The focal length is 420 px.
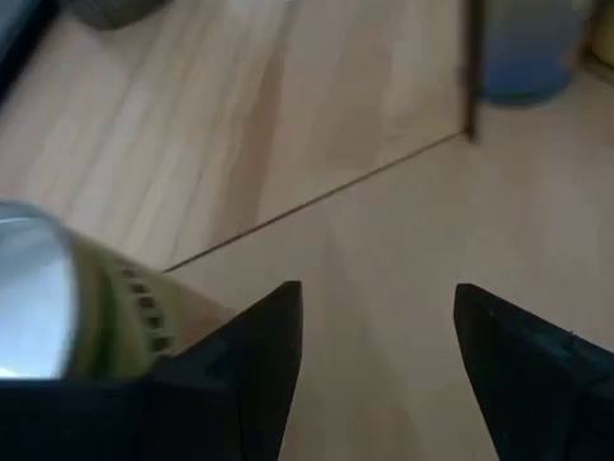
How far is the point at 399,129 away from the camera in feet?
0.799

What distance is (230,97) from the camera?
300 millimetres

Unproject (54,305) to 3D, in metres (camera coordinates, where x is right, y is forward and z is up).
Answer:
(-0.046, 0.080, -0.014)

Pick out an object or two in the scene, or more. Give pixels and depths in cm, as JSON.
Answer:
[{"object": "shelf can", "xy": [14, 301], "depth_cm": 8.2}]

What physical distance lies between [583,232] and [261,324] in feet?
0.583

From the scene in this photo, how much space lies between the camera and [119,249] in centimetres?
27.5

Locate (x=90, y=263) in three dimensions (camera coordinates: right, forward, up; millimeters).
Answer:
(-44, 89, -7)

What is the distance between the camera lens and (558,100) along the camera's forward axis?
0.713 feet

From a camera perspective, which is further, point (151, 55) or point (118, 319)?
point (151, 55)

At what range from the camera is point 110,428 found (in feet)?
0.120

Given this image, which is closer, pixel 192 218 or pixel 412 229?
pixel 412 229

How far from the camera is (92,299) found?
8.4 centimetres

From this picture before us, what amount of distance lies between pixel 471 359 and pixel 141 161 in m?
0.270

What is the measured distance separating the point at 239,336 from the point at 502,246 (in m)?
0.162

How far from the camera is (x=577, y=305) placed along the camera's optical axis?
17.4cm

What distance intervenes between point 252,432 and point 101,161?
29.5 cm

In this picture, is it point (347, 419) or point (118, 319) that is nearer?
point (118, 319)

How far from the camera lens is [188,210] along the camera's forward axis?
26.9cm
